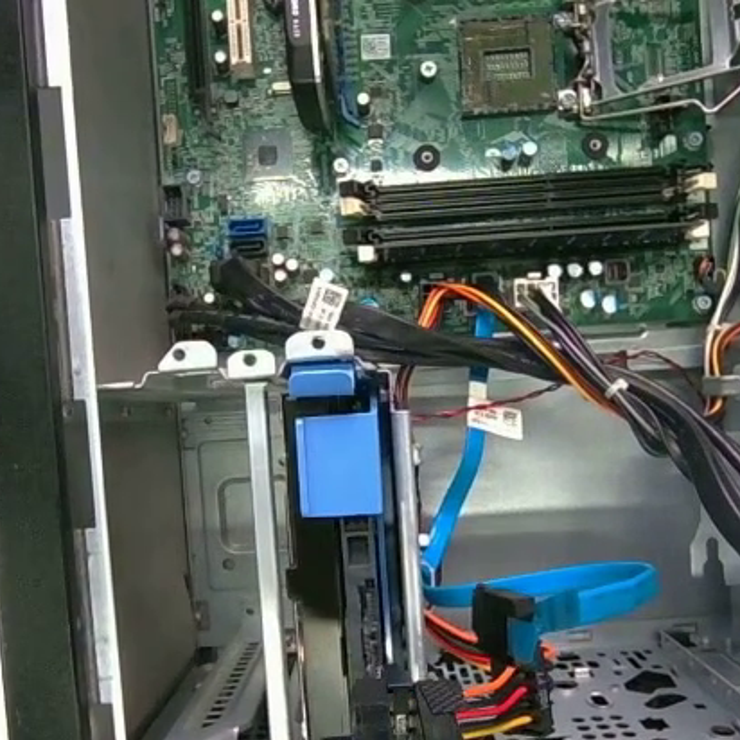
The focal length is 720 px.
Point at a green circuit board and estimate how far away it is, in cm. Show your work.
Pixel: (239, 160)
Edges: (162, 163), (708, 163)
Size in the image = 708 - 162 = 546 px
Actual size: about 24.7 cm
Distance from the camera = focal length * actual size / size in the image = 720 * 24.7 / 546 = 32.6 cm
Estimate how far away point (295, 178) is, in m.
0.324
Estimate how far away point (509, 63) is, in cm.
31.9
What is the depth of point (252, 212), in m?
0.325
